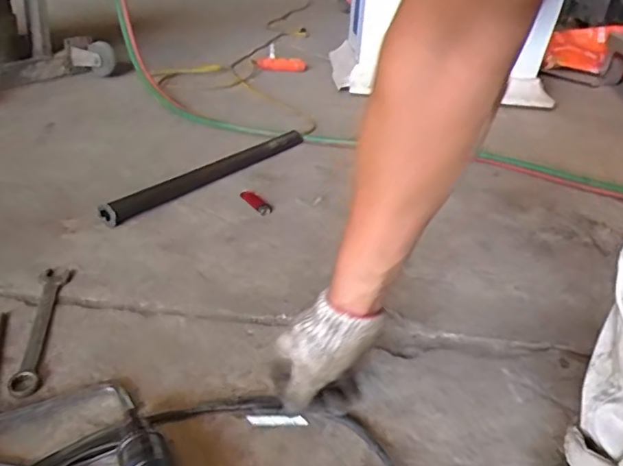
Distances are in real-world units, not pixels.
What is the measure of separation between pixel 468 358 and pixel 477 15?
0.467m

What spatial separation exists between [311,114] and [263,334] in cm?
86.1

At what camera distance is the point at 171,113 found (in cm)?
132.8

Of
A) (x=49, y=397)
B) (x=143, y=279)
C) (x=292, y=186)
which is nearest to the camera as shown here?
(x=49, y=397)

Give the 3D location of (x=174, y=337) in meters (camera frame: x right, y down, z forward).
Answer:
(-0.167, 0.127, 0.657)

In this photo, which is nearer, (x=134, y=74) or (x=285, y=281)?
(x=285, y=281)

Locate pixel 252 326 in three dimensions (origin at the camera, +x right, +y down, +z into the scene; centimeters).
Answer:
(-7.5, 11.8, 67.8)

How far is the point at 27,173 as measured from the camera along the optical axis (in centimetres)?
95.6

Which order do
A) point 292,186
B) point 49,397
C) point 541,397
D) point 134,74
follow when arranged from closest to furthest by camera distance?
point 49,397 < point 541,397 < point 292,186 < point 134,74

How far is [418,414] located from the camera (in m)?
0.578

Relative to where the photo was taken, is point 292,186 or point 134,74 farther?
point 134,74

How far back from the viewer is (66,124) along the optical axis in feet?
3.930

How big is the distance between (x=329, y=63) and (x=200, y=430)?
1532mm

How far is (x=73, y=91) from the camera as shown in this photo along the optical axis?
4.672 feet

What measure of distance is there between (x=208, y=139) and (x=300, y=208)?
34.0cm

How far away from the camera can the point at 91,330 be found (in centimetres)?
65.3

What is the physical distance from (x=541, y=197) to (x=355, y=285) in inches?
29.79

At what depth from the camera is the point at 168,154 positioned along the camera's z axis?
107.8cm

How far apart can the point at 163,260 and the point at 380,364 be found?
14.08 inches

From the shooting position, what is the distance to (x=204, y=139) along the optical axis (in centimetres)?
116.9

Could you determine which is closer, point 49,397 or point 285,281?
point 49,397

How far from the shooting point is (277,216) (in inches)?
36.38

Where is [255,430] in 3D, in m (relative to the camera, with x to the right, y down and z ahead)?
(-0.057, 0.201, 0.547)
